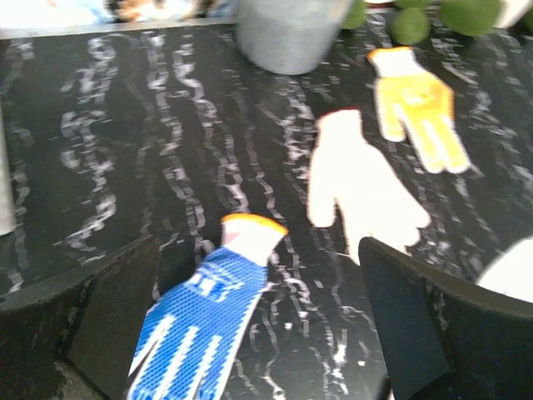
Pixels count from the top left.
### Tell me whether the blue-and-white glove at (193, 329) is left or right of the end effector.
left

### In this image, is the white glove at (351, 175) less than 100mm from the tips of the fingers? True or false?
false

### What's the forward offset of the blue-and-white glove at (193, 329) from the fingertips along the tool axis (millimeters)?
31mm

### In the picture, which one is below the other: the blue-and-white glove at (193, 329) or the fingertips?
the blue-and-white glove at (193, 329)

